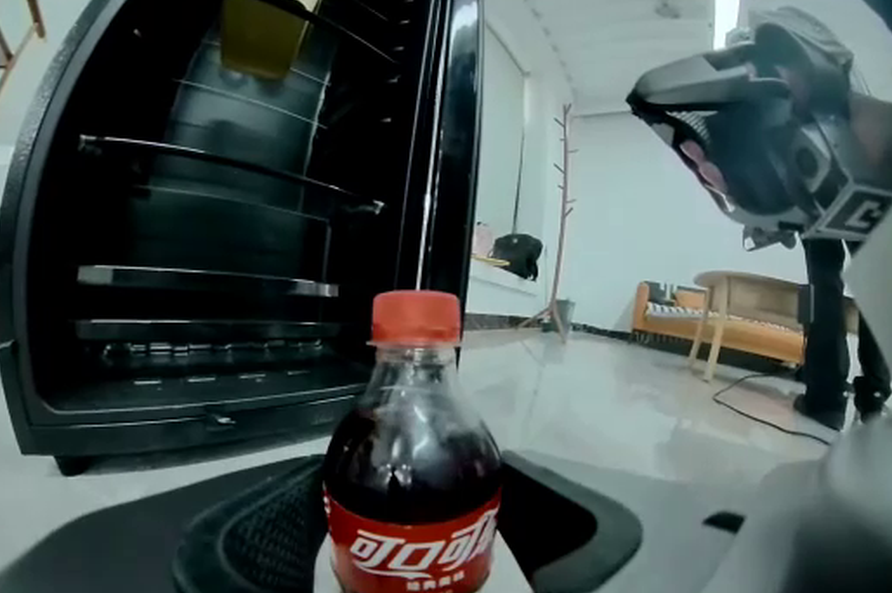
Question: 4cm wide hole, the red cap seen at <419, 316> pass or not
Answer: Yep.

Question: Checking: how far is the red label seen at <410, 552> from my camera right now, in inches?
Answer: 3.2

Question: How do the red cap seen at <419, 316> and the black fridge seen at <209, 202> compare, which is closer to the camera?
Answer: red cap

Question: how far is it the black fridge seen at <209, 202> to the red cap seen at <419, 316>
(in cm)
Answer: 36.3

